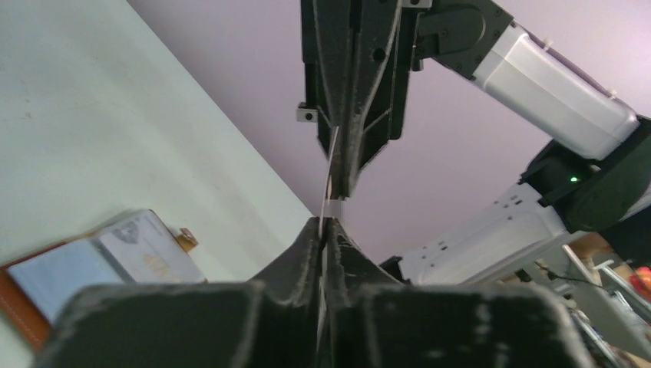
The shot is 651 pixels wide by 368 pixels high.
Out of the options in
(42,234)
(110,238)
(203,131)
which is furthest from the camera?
(203,131)

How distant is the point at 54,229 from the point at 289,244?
1.112ft

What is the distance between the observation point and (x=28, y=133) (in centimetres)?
30.5

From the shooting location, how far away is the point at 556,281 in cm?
85.3

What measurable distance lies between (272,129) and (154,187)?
1.232 ft

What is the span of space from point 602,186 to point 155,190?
1.611ft

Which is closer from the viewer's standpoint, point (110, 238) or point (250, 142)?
point (110, 238)

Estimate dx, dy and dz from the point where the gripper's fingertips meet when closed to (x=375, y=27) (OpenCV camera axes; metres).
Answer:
(0.028, -0.107, 0.036)

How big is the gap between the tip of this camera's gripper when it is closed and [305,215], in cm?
53.6

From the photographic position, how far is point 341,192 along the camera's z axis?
170 millimetres

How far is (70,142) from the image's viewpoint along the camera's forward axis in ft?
1.100

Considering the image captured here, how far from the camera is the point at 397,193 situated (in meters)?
0.748

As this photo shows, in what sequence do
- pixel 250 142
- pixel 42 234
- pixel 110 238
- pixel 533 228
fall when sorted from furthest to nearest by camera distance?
pixel 250 142, pixel 533 228, pixel 110 238, pixel 42 234

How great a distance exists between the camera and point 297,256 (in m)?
0.096

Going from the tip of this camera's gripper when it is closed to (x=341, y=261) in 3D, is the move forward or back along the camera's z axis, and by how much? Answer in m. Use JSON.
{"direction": "back", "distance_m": 0.057}

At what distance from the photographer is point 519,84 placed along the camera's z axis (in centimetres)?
29.8

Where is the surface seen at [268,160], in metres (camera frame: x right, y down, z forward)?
(-0.136, -0.056, 0.759)

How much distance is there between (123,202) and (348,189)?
0.927 ft

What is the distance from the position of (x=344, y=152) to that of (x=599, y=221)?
349 millimetres

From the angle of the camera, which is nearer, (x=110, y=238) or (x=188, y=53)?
(x=110, y=238)

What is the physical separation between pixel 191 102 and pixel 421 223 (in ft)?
1.796

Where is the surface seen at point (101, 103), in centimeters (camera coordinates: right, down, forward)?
(-28.0, -10.2, 40.6)

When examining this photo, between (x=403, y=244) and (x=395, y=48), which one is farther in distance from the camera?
(x=403, y=244)

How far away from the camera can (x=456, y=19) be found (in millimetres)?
258

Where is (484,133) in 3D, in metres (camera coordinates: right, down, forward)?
(0.323, -0.106, 0.677)

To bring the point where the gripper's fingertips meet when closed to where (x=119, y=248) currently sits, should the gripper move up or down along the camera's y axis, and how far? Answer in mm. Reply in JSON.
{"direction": "down", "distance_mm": 40}

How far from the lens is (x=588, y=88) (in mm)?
307
